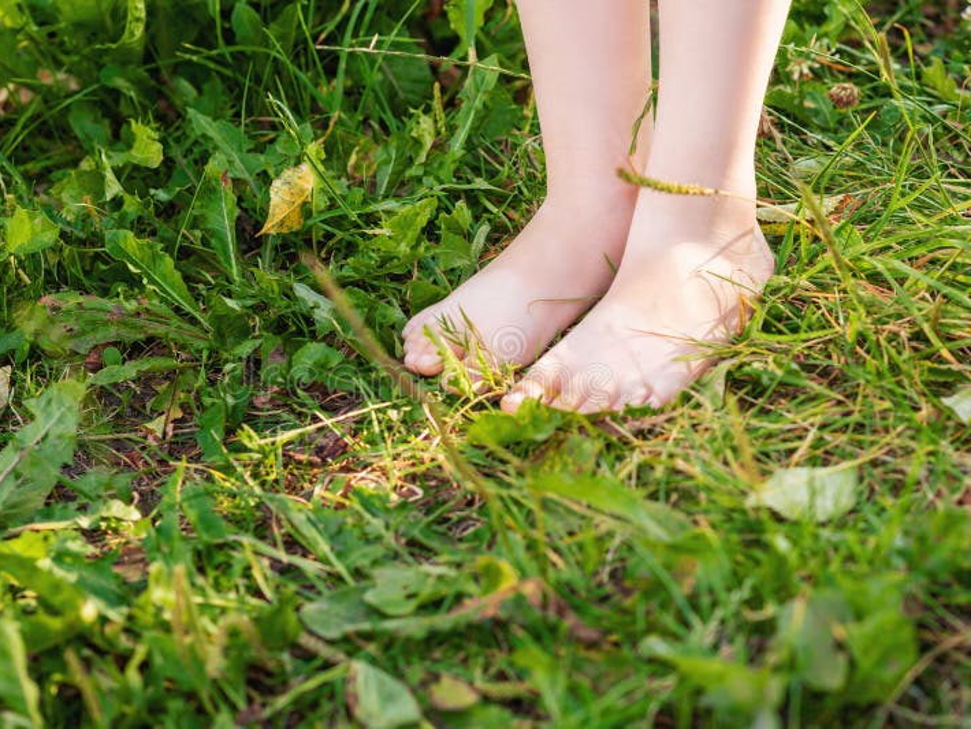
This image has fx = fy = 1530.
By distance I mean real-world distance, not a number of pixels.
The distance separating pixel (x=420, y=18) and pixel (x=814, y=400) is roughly 18 inches.
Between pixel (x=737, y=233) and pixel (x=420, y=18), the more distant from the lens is pixel (x=420, y=18).
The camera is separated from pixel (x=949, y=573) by 25 inches.
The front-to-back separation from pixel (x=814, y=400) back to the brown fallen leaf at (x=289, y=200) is 6 inches.
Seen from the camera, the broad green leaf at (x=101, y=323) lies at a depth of 34 inches.
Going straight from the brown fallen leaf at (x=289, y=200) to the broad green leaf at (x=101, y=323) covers 5 inches.
